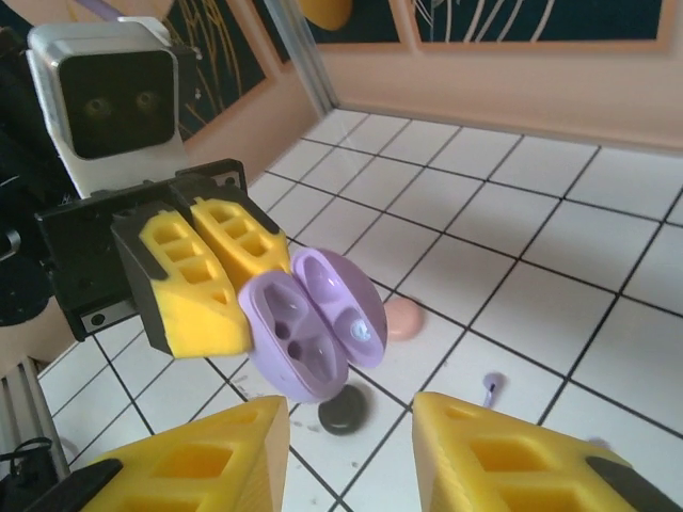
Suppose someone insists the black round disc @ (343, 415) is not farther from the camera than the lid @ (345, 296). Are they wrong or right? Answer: Wrong.
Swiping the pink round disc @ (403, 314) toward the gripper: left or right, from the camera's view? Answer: Left.
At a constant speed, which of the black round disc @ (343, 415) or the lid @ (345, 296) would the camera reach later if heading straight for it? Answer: The black round disc.
